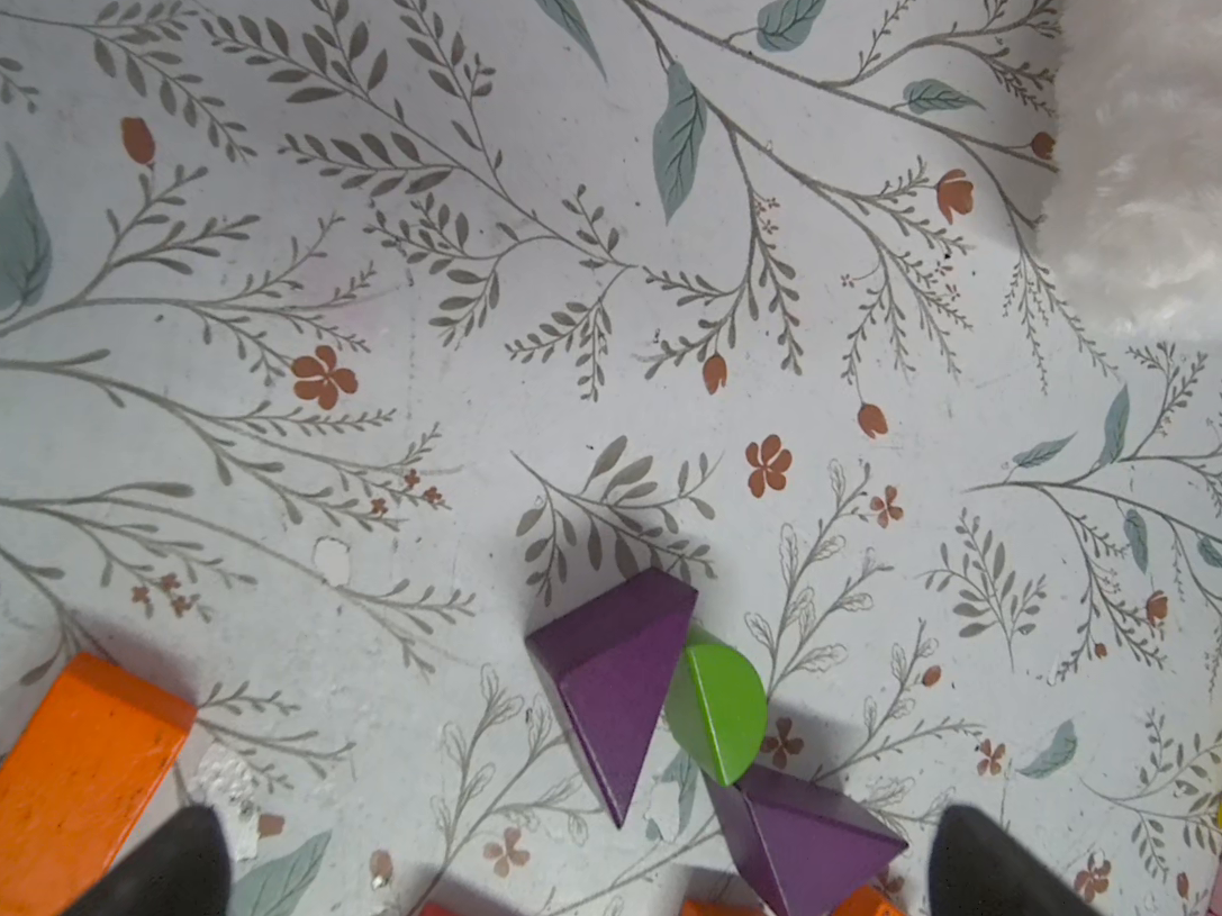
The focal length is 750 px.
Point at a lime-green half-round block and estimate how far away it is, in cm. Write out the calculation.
Location: (721, 701)
Opposite edges: (698, 763), (739, 653)
Span in the image = √((739 − 698)² + (763 − 653)²) = 117 px
Physical span ≈ 3.0 cm
Depth = focal length × physical span / span in the image = 750 × 3.0 / 117 = 19.2 cm
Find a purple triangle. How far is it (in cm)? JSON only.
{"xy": [608, 651], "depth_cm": 18.1}
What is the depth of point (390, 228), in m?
0.189
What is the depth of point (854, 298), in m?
0.232
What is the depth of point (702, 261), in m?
0.216
